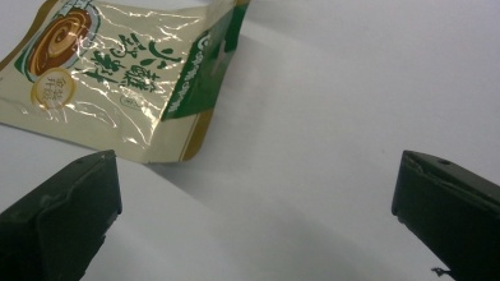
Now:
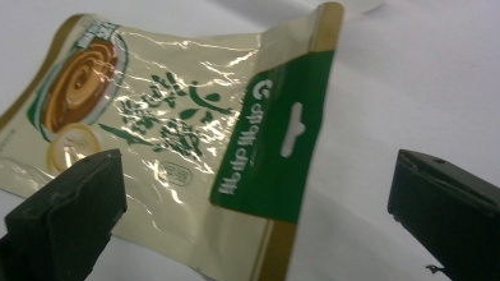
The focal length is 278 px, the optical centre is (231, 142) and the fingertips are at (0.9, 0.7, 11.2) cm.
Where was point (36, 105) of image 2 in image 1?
[23, 57]
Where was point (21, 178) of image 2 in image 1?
[7, 111]
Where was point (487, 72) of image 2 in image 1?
[375, 32]
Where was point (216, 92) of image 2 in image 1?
[170, 47]
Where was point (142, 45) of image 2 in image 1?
[111, 13]
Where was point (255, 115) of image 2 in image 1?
[198, 59]
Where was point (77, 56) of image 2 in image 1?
[58, 21]
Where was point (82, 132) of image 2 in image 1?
[61, 73]
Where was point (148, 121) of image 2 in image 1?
[115, 67]
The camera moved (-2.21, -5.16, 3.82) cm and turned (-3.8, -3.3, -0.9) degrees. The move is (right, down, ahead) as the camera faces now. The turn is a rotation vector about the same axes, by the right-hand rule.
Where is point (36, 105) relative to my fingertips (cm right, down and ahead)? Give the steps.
In image 1: (23, 57)
Lens distortion: small
Corrected for the turn = (23, 57) rotated by (3.8, 3.3, 0.9) degrees = (44, 37)
Shift in y = 37 - 105 = -68 px
Pixels from centre = 37 - 142 = -105 px
Depth = (focal length * move down - pixels from centre * move ahead) / shift = (278 * (-5.16) - (-105) * 3.82) / (-68) = (-1434.48 - (-401.1)) / (-68) = -1033.38 / (-68) = 15.2 cm
Right of the camera = (x - centre x) * depth / focal length = (36 - 231) * 15.2 / 278 = -10.7 cm
Down from the camera = (y - centre y) * depth / focal length = (105 - 142) * 15.2 / 278 = -2.0 cm
Offset = (right, down, depth) - fingertips = (-10.7, -2.0, 15.2) - (0.9, 0.7, 11.2) = (-11.6, -2.7, 4.0) cm
Between the fingers? no
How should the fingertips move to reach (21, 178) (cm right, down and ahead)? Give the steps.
In image 1: (7, 111)
Lens distortion: small
Corrected for the turn = (7, 111) rotated by (3.8, 3.3, 0.9) degrees = (31, 91)
Shift in y = 91 - 178 = -87 px
Pixels from centre = 91 - 142 = -51 px
Depth = (focal length * move down - pixels from centre * move ahead) / shift = (278 * (-5.16) - (-51) * 3.82) / (-87) = (-1434.48 - (-194.82)) / (-87) = -1239.66 / (-87) = 14.2 cm
Right of the camera = (x - centre x) * depth / focal length = (21 - 231) * 14.2 / 278 = -10.7 cm
Down from the camera = (y - centre y) * depth / focal length = (178 - 142) * 14.2 / 278 = 1.8 cm
Offset = (right, down, depth) - fingertips = (-10.7, 1.8, 14.2) - (0.9, 0.7, 11.2) = (-11.6, 1.1, 3.0) cm
Between the fingers? no
